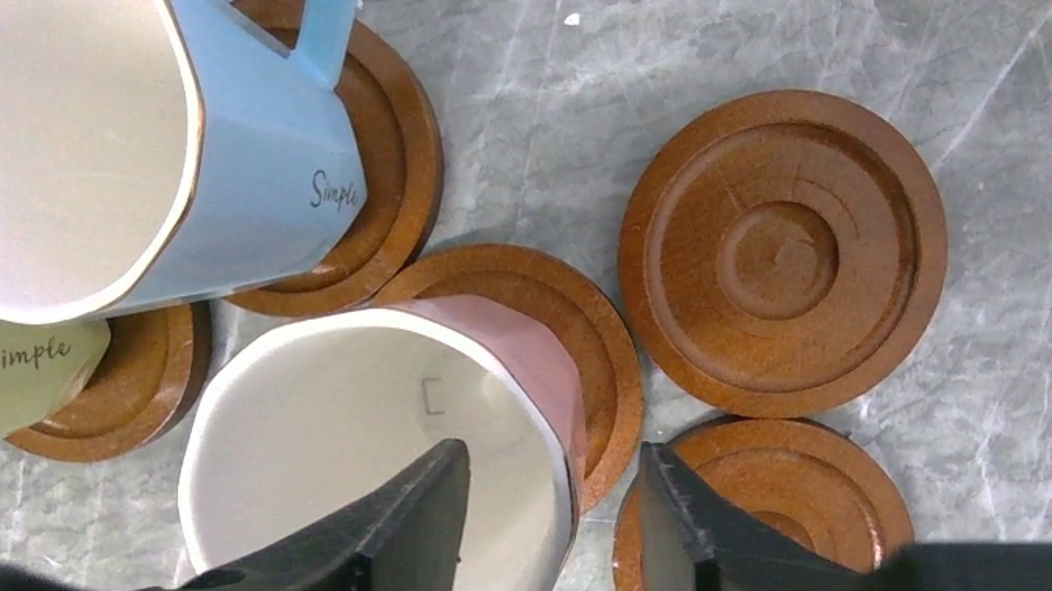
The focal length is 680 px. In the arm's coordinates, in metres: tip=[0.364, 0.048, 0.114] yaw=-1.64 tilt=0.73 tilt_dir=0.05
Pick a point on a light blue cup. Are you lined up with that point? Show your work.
Light blue cup: pixel (138, 180)
Where the gripper would land if it went straight down: (554, 456)
Offset right in the image ≈ -0.127 m
Offset up in the image ≈ 0.066 m
Image right, in the arm's axes = (cos(yaw), sin(yaw)) = (cos(-1.64), sin(-1.64)) = (-0.069, -0.998)
Image up, in the arm's axes = (-sin(yaw), cos(yaw)) = (0.998, -0.069)
Move = offset right × image right + offset up × image up = -0.127 × (-0.069, -0.998) + 0.066 × (0.998, -0.069) = (0.075, 0.122) m
New position = tip + move = (0.364, 0.048) + (0.075, 0.122) = (0.439, 0.170) m
Length of the move = √(0.075² + 0.122²) = 0.143 m
Lined up (within 0.02 m)? 0.143 ≥ 0.02, so no
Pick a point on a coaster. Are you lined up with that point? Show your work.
Coaster: pixel (785, 237)
Where the gripper would land if it went straight down: (554, 456)
Offset right in the image ≈ 0.066 m
Offset up in the image ≈ 0.052 m
Image right, in the arm's axes = (cos(yaw), sin(yaw)) = (cos(-1.64), sin(-1.64)) = (-0.069, -0.998)
Image up, in the arm's axes = (-sin(yaw), cos(yaw)) = (0.998, -0.069)
Move = offset right × image right + offset up × image up = 0.066 × (-0.069, -0.998) + 0.052 × (0.998, -0.069) = (0.047, -0.069) m
New position = tip + move = (0.364, 0.048) + (0.047, -0.069) = (0.411, -0.021) m
Length of the move = √(0.047² + (-0.069)²) = 0.083 m
Lined up (within 0.02 m)? 0.083 ≥ 0.02, so no
